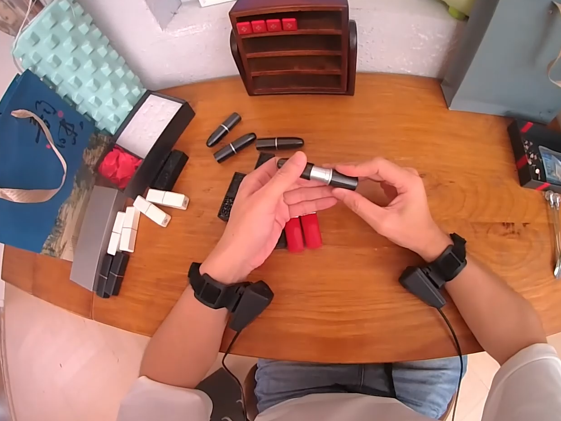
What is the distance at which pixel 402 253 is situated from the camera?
366mm

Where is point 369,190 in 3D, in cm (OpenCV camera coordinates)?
(12.9, -3.0, 38.9)

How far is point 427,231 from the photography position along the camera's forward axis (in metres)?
0.298

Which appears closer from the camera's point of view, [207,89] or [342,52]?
[342,52]

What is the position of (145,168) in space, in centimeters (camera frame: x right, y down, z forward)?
(-23.0, -7.2, 43.0)

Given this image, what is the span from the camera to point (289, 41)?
13.71 inches

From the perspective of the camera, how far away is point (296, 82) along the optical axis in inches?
16.43

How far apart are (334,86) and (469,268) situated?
13.26 inches

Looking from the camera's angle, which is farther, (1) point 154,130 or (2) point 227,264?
(1) point 154,130

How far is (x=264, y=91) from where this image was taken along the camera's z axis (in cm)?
45.2

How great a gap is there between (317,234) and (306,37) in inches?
11.14

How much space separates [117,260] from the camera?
0.411 metres

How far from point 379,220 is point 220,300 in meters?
0.204

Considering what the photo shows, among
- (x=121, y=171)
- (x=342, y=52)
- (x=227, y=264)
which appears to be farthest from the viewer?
(x=121, y=171)

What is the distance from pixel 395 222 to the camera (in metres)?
0.295

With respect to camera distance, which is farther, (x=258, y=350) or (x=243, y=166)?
(x=243, y=166)

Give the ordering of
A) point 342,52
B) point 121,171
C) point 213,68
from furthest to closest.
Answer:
point 213,68 > point 121,171 > point 342,52

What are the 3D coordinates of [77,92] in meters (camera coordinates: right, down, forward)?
(-0.355, -0.210, 0.357)

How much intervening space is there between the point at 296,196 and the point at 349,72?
0.742ft

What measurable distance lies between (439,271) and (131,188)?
482mm

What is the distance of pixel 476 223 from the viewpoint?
0.352 meters

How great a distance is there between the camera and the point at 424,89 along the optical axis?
438 millimetres

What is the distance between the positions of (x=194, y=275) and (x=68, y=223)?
1.068 feet
